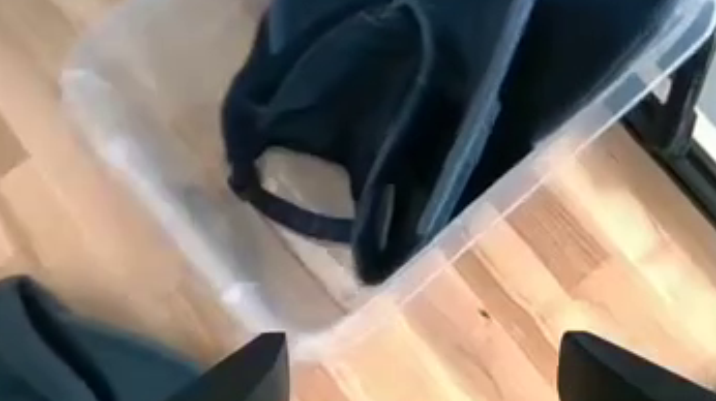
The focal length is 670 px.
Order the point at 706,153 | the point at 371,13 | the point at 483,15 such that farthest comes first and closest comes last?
1. the point at 706,153
2. the point at 371,13
3. the point at 483,15

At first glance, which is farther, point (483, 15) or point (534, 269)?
point (534, 269)

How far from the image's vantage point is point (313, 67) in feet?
1.19

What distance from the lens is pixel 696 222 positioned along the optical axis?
1.315 feet

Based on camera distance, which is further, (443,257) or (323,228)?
(323,228)

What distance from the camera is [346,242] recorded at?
407 mm

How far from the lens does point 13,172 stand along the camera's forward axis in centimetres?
46.3

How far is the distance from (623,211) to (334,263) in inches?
7.22

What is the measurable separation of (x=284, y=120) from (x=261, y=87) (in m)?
0.03

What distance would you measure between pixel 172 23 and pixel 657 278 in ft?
1.01

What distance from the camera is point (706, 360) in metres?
0.38

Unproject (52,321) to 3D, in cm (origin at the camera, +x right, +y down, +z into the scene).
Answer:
(-17.5, 7.0, 38.4)

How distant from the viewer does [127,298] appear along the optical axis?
17.13 inches

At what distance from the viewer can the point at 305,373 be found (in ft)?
1.36

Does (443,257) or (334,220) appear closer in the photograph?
(443,257)

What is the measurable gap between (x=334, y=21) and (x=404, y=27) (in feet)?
0.15

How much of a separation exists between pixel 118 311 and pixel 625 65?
0.33 metres

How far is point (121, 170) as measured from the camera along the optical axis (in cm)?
29.4

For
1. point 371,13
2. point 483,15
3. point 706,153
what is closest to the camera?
point 483,15

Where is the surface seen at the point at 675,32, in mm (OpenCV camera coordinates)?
(135, -72, 287)

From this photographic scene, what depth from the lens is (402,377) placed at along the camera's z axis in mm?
408

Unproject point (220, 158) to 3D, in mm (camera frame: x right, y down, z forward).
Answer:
(-91, -28, 450)

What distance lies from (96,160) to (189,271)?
103 millimetres
